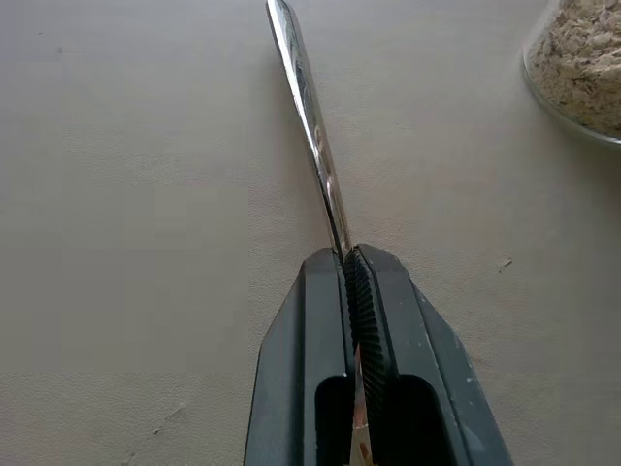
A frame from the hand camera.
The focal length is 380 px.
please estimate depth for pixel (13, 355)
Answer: ~0.105 metres
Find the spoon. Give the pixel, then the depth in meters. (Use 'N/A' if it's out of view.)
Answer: (308, 116), 0.125 metres
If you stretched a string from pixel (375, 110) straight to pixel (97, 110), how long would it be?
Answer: ~0.102 metres
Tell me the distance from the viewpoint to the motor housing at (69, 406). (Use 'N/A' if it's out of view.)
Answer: N/A
